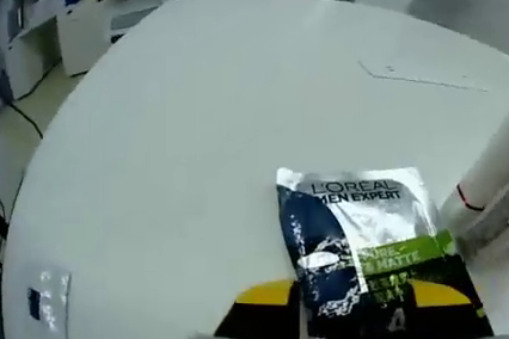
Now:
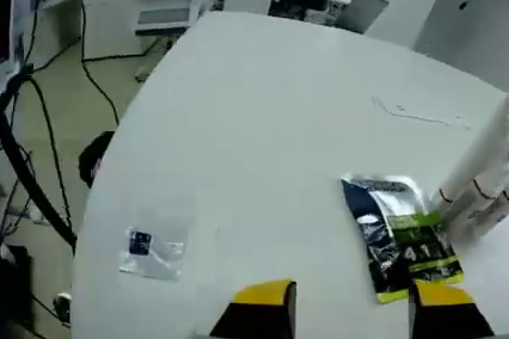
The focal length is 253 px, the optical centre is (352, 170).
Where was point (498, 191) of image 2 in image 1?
out of view
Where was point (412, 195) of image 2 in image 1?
[411, 201]
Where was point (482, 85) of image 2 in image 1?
[485, 47]
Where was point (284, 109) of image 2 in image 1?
[215, 87]
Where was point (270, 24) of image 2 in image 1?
[232, 0]
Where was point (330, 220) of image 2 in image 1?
[255, 267]
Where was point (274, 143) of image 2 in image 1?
[186, 140]
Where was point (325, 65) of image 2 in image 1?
[288, 29]
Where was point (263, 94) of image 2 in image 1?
[192, 74]
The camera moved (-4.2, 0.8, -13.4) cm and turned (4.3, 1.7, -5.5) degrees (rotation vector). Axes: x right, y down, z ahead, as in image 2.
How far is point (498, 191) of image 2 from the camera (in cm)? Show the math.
In image 1: out of view, so can't triangulate
Depth by eye ≈ 24.1 cm
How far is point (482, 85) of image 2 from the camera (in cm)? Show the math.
In image 1: (485, 47)
Lens distortion: too large to triangulate
Depth by eye ≈ 114.0 cm
